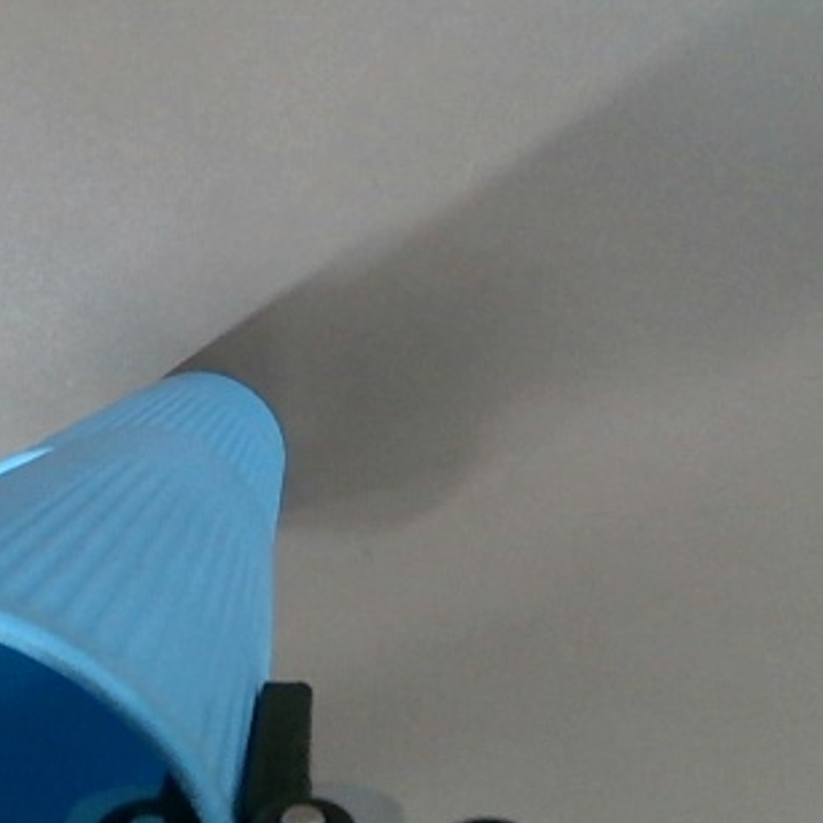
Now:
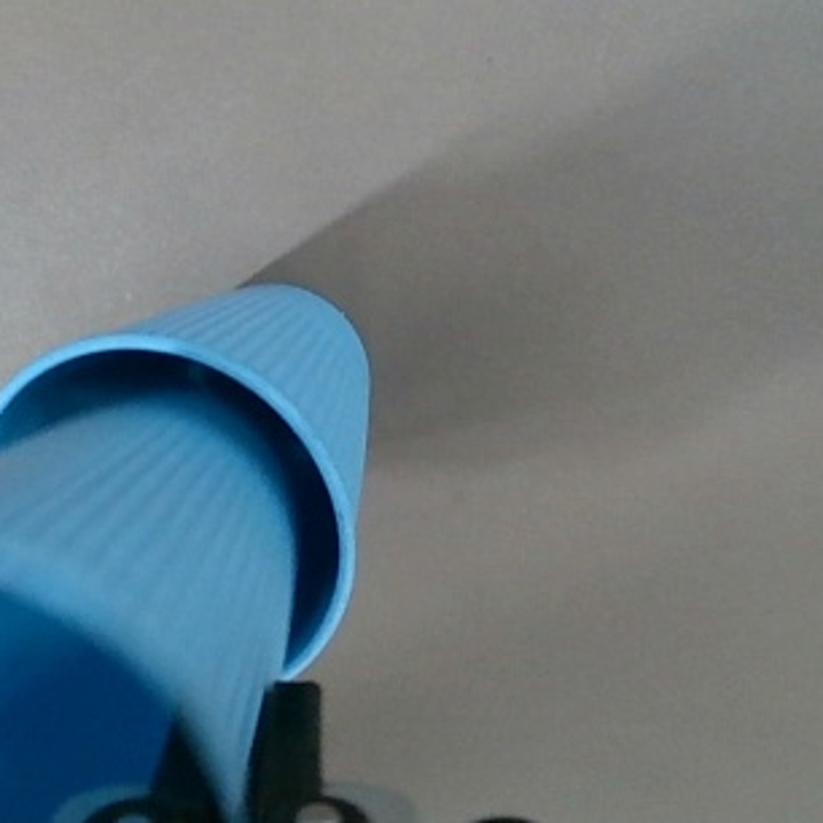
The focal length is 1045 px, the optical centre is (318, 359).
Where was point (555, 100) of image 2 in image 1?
[436, 211]
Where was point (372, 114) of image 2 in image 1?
[279, 224]
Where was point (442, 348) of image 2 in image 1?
[349, 424]
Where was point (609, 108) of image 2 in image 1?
[482, 218]
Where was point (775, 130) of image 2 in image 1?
[624, 235]
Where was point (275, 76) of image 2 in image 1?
[194, 193]
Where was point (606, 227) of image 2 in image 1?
[485, 318]
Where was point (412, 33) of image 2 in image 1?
[311, 155]
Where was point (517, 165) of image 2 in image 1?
[407, 266]
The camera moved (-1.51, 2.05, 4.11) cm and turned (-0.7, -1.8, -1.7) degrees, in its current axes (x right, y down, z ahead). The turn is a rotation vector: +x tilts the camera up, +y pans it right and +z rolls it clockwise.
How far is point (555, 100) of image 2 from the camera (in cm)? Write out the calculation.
In image 1: (436, 211)
Lens distortion: small
With the camera's turn undone = (436, 211) rotated by (0.7, 1.8, 1.7) degrees = (474, 201)
Parallax in y = 201 - 100 = 101 px
Pixels from centre = 201 - 359 = -158 px
Depth = (focal length * move down - pixels from centre * move ahead) / parallax = (1045 * 2.05 - (-158) * 4.11) / 101 = (2142.25 - (-649.38)) / 101 = 2791.63 / 101 = 27.6 cm
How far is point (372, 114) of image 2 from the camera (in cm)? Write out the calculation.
In image 1: (279, 224)
Lens distortion: small
With the camera's turn undone = (279, 224) rotated by (0.7, 1.8, 1.7) degrees = (316, 210)
Parallax in y = 210 - 114 = 96 px
Pixels from centre = 210 - 359 = -149 px
Depth = (focal length * move down - pixels from centre * move ahead) / parallax = (1045 * 2.05 - (-149) * 4.11) / 96 = (2142.25 - (-612.39)) / 96 = 2754.64 / 96 = 28.7 cm
